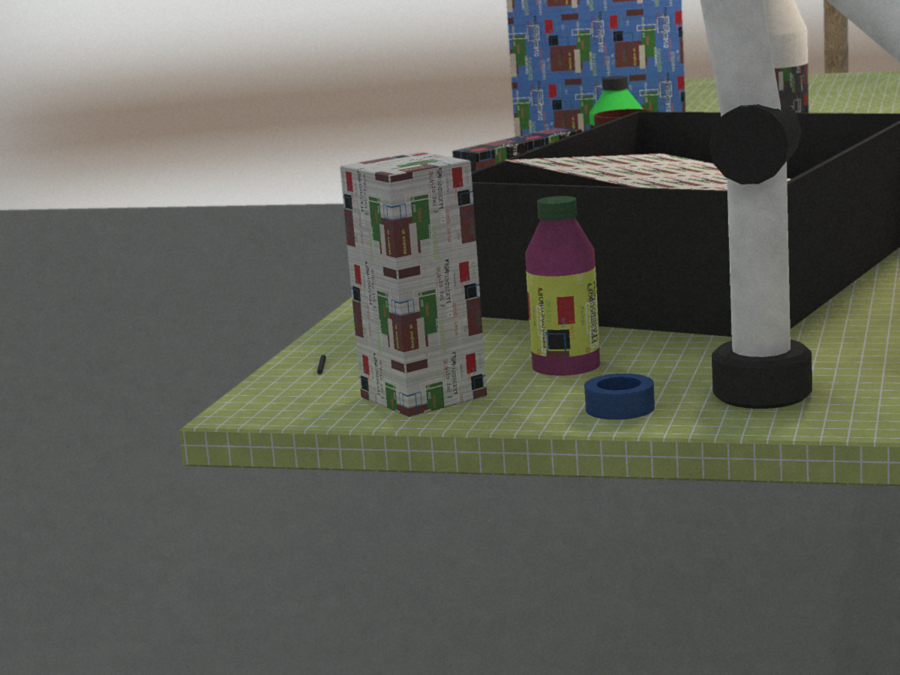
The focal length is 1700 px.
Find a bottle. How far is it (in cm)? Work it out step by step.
Pixel: (562, 292)
Endpoints: (556, 197), (566, 375)
Apparent span = √((566 − 556)² + (375 − 197)²) = 178 px
Actual span ≈ 13.7 cm
Distance = focal length × actual span / apparent span = 1700 × 13.7 / 178 = 130.8 cm
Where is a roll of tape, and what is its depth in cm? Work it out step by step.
Pixel: (619, 396)
Endpoints: (585, 396), (654, 396)
Apparent span = 654 − 585 = 69 px
Actual span ≈ 4.9 cm
Distance = focal length × actual span / apparent span = 1700 × 4.9 / 69 = 120.7 cm
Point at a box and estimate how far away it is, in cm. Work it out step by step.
Pixel: (415, 281)
Endpoints: (404, 154), (427, 412)
Apparent span = √((427 − 404)² + (412 − 154)²) = 259 px
Actual span ≈ 19.0 cm
Distance = focal length × actual span / apparent span = 1700 × 19.0 / 259 = 124.7 cm
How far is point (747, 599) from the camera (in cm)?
282.1
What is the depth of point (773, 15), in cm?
183.1
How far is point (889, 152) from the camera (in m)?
1.59
